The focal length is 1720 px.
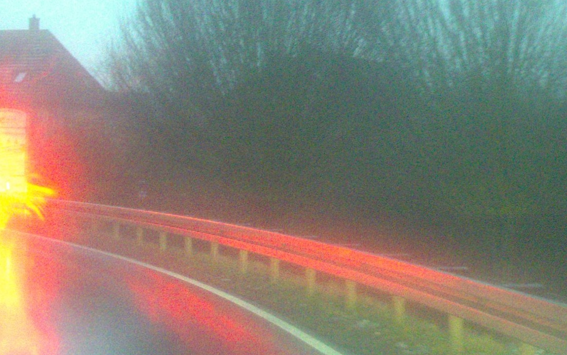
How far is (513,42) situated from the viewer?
77.3 feet

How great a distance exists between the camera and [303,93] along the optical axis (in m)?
33.3

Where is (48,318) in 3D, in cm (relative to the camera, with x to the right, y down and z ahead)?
(-649, 387, 4743)

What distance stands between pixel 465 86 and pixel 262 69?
35.8ft

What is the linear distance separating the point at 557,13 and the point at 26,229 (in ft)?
69.7

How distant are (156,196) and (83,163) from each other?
793cm

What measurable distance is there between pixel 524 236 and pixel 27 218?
21.1 m

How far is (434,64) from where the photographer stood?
22615 millimetres

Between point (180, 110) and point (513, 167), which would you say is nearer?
point (513, 167)

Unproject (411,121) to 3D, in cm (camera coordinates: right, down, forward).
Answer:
(180, -78, 2424)

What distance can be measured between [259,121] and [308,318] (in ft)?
52.4

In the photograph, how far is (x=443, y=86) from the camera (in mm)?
23117

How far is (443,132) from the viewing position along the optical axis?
2390cm

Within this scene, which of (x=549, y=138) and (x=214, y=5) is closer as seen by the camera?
(x=549, y=138)

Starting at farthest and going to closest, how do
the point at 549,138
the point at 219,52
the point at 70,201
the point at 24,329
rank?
the point at 24,329
the point at 70,201
the point at 219,52
the point at 549,138

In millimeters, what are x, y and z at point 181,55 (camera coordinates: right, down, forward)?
(-2043, -2421, 34382)

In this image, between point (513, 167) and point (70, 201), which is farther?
point (70, 201)

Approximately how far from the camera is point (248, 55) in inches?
1305

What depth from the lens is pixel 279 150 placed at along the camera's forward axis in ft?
114

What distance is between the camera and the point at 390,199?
40.8m

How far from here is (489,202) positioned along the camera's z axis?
23.8m

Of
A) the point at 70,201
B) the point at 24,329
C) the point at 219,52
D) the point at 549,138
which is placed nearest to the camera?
the point at 549,138

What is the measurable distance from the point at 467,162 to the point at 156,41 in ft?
43.4
